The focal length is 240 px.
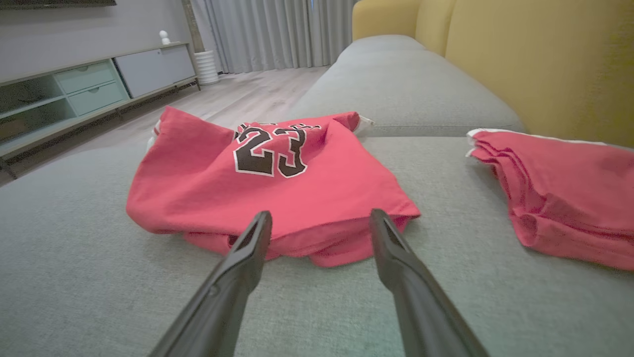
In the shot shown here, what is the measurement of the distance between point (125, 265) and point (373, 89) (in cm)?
63.2

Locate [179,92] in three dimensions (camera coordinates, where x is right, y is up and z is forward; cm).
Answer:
(-160.0, 122.5, 279.2)

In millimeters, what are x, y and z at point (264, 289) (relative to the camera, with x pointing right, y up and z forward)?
(-38, -64, 174)

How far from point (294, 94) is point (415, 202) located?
2.159 meters

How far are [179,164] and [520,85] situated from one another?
0.731 metres

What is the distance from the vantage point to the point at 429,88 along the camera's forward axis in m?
0.612

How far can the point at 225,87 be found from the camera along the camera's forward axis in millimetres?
2782

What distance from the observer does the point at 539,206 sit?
0.178m

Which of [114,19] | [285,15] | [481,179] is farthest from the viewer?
[285,15]

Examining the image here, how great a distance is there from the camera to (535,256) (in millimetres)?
174

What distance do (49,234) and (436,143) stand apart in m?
0.478

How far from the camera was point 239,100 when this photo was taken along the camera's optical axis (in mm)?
2175

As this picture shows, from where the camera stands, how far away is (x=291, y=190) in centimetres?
24.7

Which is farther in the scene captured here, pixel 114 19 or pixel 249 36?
pixel 249 36

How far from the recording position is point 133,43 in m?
2.250

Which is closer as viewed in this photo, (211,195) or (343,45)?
(211,195)

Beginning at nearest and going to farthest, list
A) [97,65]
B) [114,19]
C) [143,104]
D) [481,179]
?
[481,179], [97,65], [114,19], [143,104]

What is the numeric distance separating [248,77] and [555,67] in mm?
3280

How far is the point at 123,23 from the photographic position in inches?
84.34

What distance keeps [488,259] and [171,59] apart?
297.8 centimetres

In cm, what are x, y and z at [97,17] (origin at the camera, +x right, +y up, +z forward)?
(-184.8, 152.3, 193.0)

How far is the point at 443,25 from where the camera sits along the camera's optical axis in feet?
4.130
